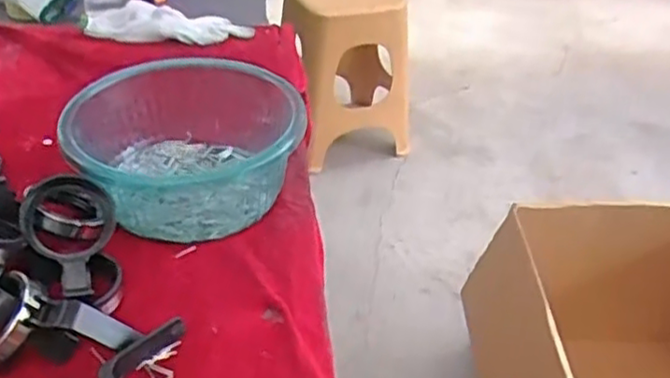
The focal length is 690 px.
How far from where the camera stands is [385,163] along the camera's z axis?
227.0 centimetres

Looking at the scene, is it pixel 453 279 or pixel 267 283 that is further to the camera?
pixel 453 279

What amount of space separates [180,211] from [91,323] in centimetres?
16.4

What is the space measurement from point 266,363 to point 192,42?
22.60 inches

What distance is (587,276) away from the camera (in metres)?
1.404

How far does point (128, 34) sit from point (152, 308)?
0.520 m

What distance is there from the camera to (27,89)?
817 mm

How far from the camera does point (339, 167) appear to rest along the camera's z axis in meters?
2.238

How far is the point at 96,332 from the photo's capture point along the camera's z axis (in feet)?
1.603

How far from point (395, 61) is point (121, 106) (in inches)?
72.17

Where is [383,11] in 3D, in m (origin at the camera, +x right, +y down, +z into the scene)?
(0.148, -0.537, 2.100)

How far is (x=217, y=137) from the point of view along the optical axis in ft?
2.497

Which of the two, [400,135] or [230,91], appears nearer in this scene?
[230,91]

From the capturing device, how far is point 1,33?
0.973 metres

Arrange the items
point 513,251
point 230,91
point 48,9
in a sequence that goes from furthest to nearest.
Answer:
point 513,251, point 48,9, point 230,91

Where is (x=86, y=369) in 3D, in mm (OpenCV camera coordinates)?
(-181, 131, 503)

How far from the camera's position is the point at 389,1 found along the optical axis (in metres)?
2.046

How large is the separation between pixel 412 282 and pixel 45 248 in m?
1.255

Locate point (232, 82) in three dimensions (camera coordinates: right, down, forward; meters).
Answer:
(-0.109, -0.113, 0.735)

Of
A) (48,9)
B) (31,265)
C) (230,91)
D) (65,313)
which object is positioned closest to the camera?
(65,313)

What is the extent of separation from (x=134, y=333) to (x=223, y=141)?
30.6 cm

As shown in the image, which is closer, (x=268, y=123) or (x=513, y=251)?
(x=268, y=123)

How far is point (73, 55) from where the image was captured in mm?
894
